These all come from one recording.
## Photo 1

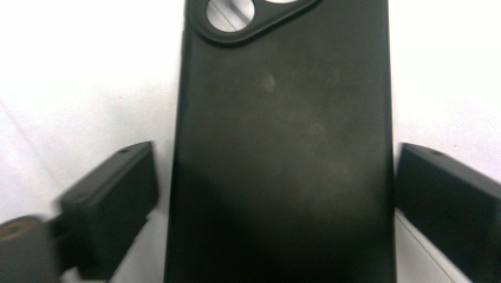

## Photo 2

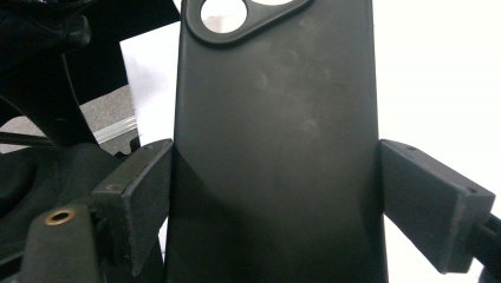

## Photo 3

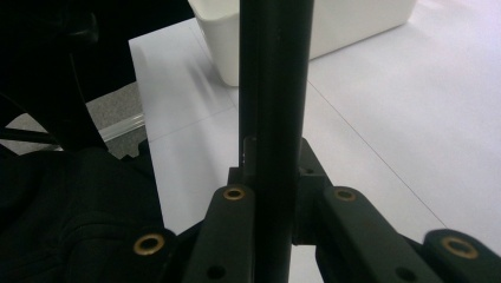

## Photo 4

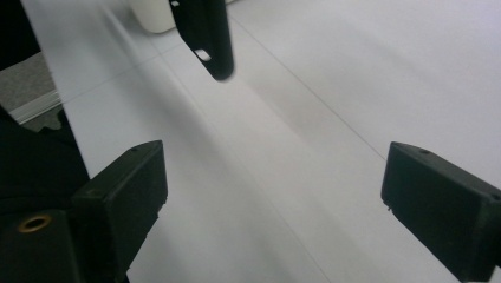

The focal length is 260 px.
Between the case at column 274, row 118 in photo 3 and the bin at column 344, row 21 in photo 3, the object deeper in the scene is the bin.
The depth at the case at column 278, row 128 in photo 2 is 0.081 meters.
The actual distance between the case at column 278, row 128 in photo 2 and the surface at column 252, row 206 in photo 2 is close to 0.025 meters.
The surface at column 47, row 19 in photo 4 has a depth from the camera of 0.317 meters.
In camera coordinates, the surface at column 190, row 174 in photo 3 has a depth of 0.256 meters.
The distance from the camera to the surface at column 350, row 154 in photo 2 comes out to 0.083 meters.
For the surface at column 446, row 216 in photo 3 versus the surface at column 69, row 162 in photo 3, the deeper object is the surface at column 69, row 162 in photo 3.
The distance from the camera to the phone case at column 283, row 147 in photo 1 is 0.086 meters.
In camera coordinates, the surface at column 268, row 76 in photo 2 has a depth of 0.082 meters.
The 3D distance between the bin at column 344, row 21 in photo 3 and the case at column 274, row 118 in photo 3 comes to 0.287 meters.
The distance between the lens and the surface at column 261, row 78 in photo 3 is 0.067 meters.
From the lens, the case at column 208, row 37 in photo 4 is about 0.127 meters away.
